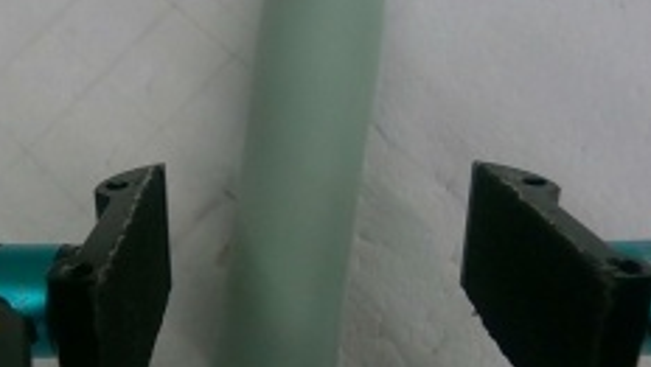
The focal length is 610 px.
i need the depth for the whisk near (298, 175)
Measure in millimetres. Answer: The depth is 114 millimetres.
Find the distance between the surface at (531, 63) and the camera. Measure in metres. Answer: Its depth is about 0.139 metres.
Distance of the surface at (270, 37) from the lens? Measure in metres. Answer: Around 0.123 metres.
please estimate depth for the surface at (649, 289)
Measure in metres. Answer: That's 0.069 metres.
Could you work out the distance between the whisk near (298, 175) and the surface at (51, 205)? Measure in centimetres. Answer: ~5.6 centimetres
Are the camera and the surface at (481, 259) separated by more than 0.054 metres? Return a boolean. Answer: true
